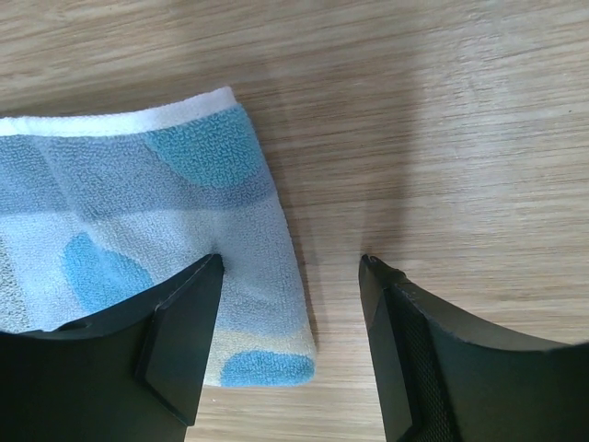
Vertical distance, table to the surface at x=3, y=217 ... 1.8 cm
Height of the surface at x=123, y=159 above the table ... 1.5 cm
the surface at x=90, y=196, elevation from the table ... 1.7 cm
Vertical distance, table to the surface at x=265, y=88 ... 0.0 cm
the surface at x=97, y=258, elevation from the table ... 1.8 cm
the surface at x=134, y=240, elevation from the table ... 1.7 cm
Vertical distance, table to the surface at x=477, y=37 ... 0.0 cm
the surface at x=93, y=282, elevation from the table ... 1.9 cm
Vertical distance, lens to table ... 12.7 cm
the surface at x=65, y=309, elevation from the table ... 2.1 cm
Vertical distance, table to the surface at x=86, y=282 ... 1.9 cm
